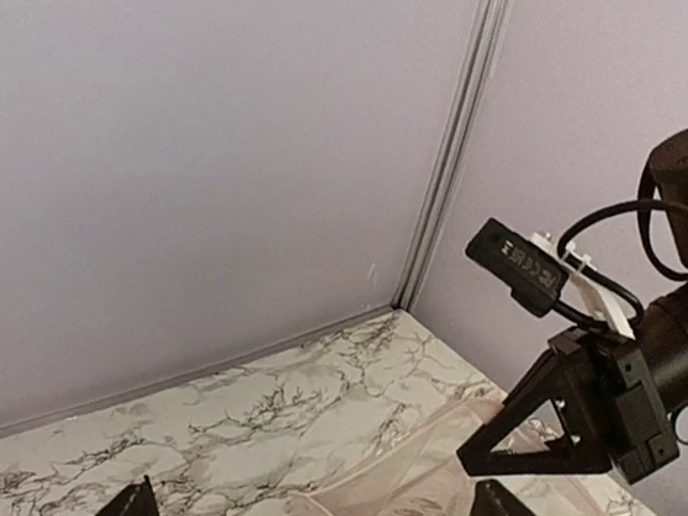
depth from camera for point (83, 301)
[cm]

Close to 50.1 centimetres.

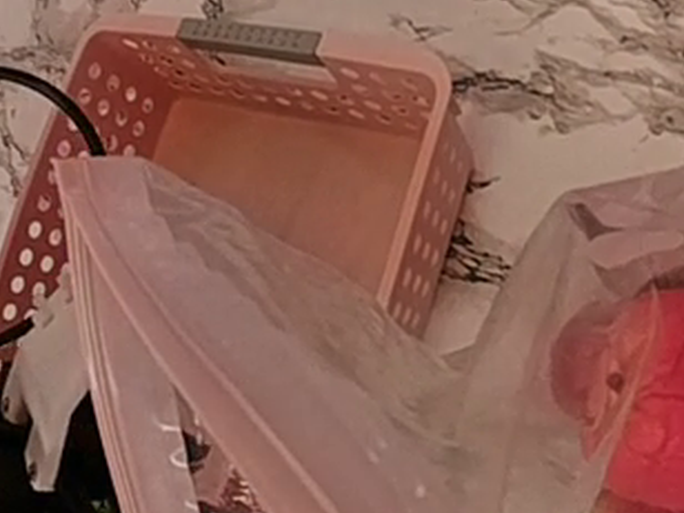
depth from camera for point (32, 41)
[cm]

Close to 52.3 centimetres.

